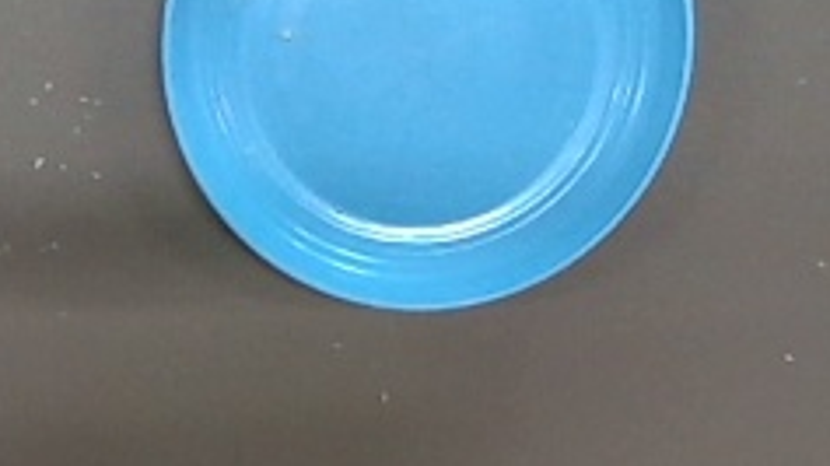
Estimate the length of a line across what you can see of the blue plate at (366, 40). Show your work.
True size ≈ 19.7 cm
Edge pixels: (166, 40), (691, 40)
Size in pixels = 691 - 166 = 525 px
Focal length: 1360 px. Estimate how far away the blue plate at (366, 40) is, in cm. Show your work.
Distance = focal length * true size / size in pixels = 1360 * 19.7 / 525 = 51.0 cm
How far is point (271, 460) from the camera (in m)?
0.575
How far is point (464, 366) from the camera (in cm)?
56.6
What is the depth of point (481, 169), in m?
0.536
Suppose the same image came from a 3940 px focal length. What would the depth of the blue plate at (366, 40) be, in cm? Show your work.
Distance = focal length * true size / size in pixels = 3940 * 19.7 / 525 = 147.8 cm
